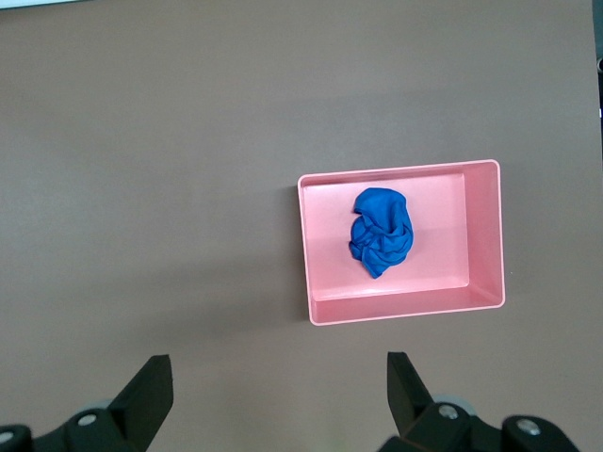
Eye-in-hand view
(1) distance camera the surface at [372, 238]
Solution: around 63.9 cm
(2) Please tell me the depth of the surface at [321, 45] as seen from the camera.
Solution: around 63.8 cm
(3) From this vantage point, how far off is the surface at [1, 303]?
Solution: around 66.3 cm
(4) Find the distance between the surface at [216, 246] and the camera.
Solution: around 66.4 cm
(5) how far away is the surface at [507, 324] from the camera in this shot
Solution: around 69.2 cm
